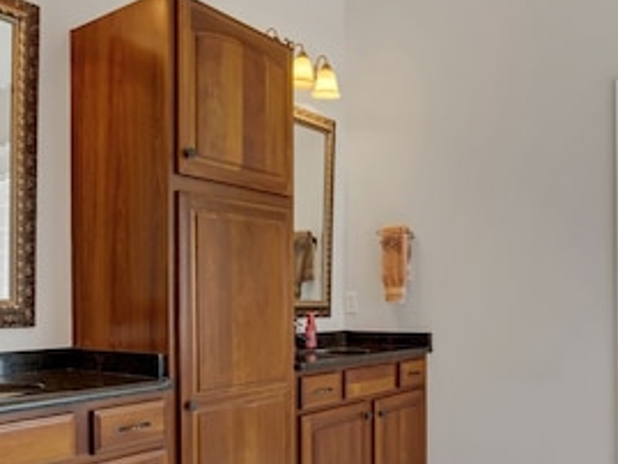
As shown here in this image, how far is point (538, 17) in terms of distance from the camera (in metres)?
3.37

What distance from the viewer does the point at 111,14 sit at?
2466 mm

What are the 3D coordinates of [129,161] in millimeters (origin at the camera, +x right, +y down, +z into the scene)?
(-640, -237, 2339)

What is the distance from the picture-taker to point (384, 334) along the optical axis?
3.70 metres

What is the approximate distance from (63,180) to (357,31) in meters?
2.25

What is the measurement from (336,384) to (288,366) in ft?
1.18

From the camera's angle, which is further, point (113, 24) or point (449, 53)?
point (449, 53)

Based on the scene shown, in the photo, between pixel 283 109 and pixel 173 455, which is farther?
pixel 283 109

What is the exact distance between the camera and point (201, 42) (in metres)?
2.37

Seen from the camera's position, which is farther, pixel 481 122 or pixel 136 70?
pixel 481 122

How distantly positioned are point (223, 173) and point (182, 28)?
0.51m

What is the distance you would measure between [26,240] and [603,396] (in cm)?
263

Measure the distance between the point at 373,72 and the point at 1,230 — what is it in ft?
7.97

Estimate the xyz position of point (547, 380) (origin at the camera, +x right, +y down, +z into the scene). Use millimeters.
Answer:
(1218, 761, 3117)

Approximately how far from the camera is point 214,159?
2.38m

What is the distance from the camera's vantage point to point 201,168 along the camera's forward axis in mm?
2324

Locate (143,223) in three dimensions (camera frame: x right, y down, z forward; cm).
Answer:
(-58, -2, 227)

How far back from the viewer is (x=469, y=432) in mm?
3337

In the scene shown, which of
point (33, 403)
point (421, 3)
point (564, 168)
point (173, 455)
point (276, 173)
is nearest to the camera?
point (33, 403)

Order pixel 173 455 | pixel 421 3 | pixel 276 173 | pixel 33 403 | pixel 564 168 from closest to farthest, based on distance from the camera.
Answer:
pixel 33 403 → pixel 173 455 → pixel 276 173 → pixel 564 168 → pixel 421 3

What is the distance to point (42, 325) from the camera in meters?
2.39

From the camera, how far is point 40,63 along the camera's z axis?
2500 millimetres

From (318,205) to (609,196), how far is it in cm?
156
